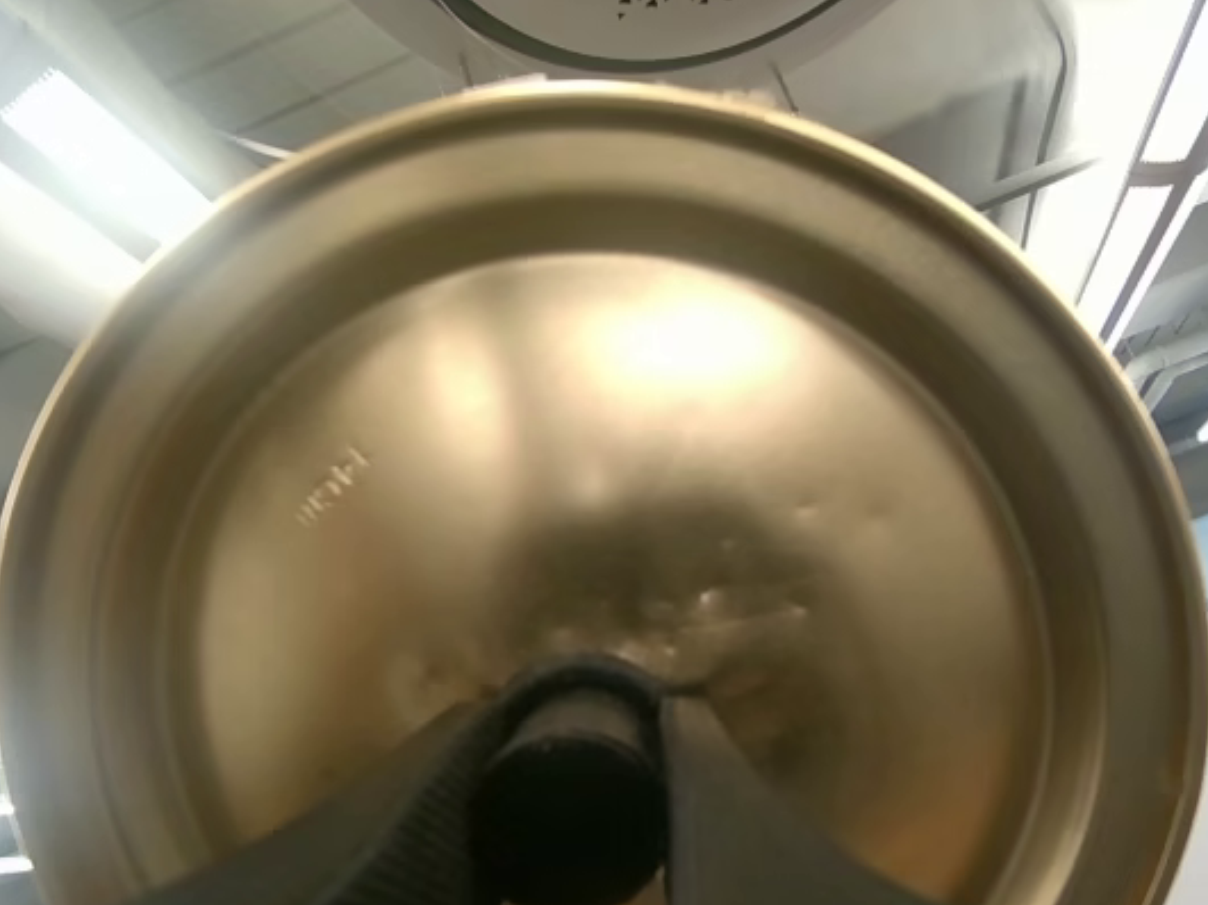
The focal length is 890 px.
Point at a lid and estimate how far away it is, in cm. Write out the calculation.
Location: (651, 378)
Edge pixels: (22, 472), (1198, 576)
Size in the image = sqrt((1198 - 22)^2 + (576 - 472)^2) = 1181 px
Actual size ≈ 16.7 cm
Distance = focal length * actual size / size in the image = 890 * 16.7 / 1181 = 12.6 cm
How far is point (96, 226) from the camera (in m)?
1.507
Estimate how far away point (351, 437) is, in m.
0.130
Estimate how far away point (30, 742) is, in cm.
12.7
